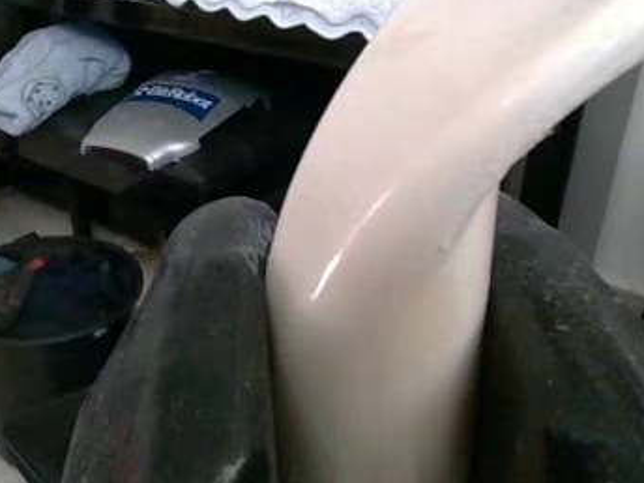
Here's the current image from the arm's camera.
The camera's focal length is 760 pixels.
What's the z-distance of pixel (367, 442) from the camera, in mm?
Approx. 69 millimeters.
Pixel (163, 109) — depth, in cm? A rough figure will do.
Approx. 103 centimeters.
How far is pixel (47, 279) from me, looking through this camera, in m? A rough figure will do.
Approx. 1.04 meters.
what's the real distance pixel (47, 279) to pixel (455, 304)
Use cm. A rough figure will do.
Approx. 106 centimeters.
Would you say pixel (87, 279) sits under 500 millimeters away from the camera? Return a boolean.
False
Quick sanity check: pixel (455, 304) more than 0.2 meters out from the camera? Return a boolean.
False
